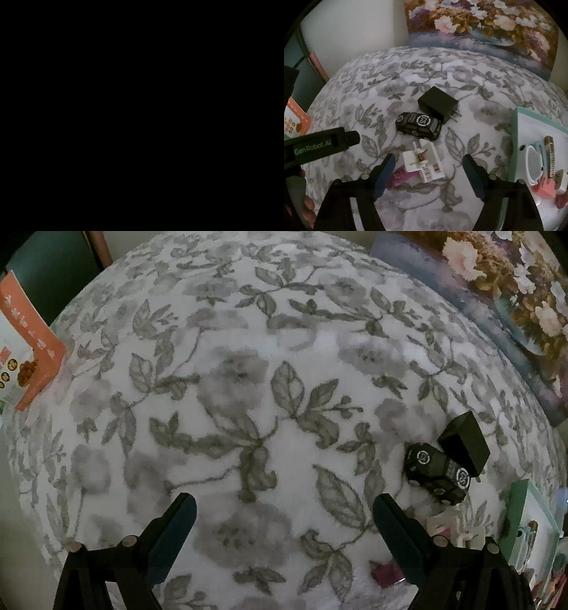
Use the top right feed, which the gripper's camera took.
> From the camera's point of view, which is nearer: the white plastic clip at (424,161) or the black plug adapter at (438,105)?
white plastic clip
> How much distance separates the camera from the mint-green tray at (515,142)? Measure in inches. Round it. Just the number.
5
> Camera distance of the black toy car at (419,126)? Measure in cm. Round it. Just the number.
14
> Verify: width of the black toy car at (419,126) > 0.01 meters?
yep
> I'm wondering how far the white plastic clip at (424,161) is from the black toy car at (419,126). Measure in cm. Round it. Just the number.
5
